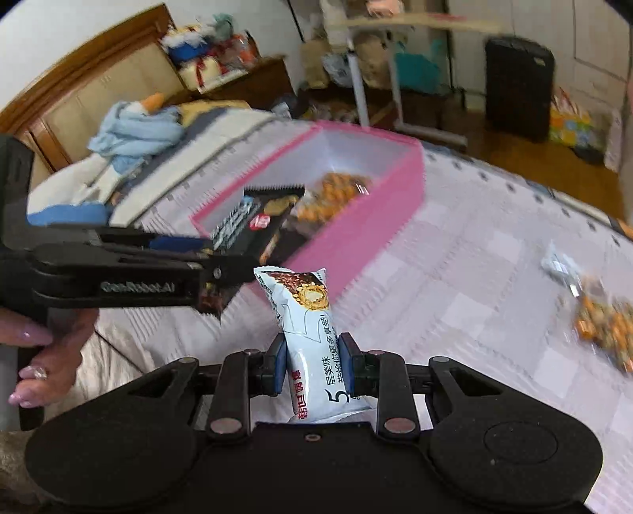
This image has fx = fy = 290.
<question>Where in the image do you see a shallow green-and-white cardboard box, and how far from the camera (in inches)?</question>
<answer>Can't see any shallow green-and-white cardboard box.</answer>
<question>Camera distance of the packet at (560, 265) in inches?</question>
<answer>10.8 in.</answer>
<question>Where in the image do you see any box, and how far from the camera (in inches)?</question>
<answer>(380, 209), 13.5 in</answer>
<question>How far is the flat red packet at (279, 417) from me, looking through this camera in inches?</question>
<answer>Flat red packet not visible.</answer>
